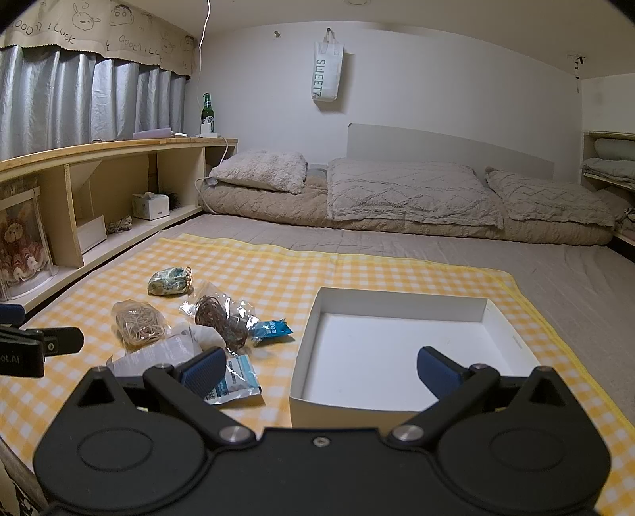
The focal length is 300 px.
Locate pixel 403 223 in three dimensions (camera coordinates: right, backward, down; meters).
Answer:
(0.289, -1.048, -0.190)

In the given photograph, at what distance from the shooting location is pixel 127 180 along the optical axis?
3.029ft

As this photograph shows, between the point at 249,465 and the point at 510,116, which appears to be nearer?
the point at 249,465

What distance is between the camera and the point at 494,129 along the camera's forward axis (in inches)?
47.10

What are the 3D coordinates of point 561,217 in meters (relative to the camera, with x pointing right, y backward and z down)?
(1.053, -0.980, -0.256)

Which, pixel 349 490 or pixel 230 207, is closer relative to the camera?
pixel 349 490

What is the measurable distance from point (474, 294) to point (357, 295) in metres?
0.308

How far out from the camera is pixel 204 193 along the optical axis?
1099 millimetres

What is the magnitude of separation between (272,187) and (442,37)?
116.7 centimetres

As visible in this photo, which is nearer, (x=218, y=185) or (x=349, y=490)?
(x=349, y=490)

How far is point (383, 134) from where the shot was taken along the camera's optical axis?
128.8cm

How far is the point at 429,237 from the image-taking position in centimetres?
101.8

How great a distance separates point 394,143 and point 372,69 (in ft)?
1.305

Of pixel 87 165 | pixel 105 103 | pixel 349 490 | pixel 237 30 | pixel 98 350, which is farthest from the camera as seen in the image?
pixel 237 30

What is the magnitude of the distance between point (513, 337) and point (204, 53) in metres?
1.796

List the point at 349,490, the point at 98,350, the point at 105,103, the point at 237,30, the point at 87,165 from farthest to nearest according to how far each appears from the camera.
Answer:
the point at 237,30 > the point at 105,103 > the point at 87,165 > the point at 98,350 > the point at 349,490

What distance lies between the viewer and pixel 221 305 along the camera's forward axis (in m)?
0.461

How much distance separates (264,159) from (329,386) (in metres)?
1.010

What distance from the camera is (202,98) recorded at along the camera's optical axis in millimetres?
1281

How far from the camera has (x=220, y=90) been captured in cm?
125.9

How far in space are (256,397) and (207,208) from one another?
3.154 feet

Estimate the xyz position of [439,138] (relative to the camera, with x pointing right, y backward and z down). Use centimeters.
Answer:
(56.5, -126.1, -67.2)

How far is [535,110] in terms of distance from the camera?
3.613 feet
